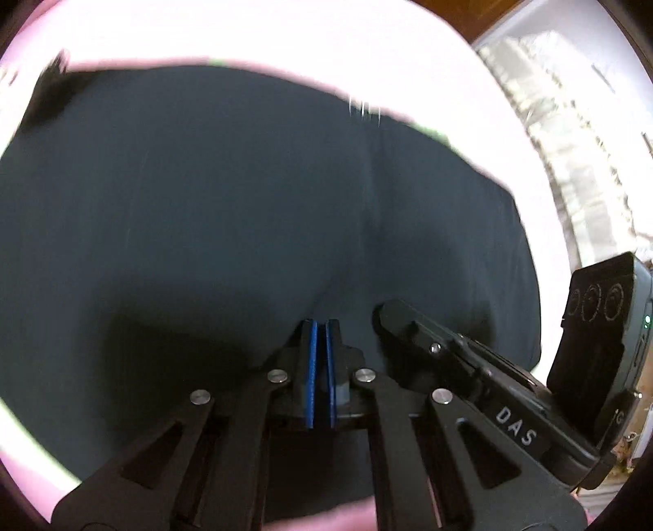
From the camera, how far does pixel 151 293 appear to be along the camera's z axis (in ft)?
0.30

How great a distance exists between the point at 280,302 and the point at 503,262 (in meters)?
0.22

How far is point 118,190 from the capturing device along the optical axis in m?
0.09

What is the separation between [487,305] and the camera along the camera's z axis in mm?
178

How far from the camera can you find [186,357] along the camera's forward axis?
0.09 meters

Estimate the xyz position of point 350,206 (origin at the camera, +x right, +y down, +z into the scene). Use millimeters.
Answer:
(15, -32, 138)

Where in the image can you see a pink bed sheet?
(285, 44)

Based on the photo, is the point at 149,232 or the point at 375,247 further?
the point at 375,247

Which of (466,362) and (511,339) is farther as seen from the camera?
(511,339)

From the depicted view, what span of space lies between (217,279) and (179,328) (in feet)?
0.09

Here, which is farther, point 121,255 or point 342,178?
point 342,178

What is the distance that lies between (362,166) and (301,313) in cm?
9.5

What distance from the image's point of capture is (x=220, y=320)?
10.3cm

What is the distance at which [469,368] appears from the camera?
0.10 metres

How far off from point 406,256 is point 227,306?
0.346 ft

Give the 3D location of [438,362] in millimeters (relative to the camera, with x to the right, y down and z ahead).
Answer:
(57, 49, 110)

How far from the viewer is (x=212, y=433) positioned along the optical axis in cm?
5.4

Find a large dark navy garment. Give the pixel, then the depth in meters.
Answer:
(228,212), 0.112 meters

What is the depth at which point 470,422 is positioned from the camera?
0.05 m
